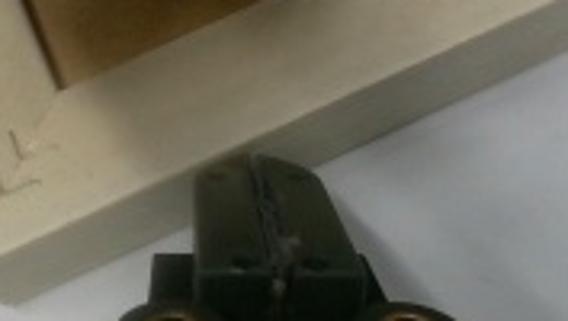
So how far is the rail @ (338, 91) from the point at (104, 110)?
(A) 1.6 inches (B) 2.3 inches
A
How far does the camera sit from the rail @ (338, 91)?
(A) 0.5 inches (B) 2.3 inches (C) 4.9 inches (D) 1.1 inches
C
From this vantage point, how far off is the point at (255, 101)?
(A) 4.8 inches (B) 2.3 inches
A
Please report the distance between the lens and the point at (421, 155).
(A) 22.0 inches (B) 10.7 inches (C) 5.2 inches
C
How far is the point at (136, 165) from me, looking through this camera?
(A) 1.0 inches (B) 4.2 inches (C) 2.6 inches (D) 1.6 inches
B
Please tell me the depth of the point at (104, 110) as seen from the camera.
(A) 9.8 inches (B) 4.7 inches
B
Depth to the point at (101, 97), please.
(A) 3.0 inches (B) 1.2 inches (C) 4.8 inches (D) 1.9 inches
C
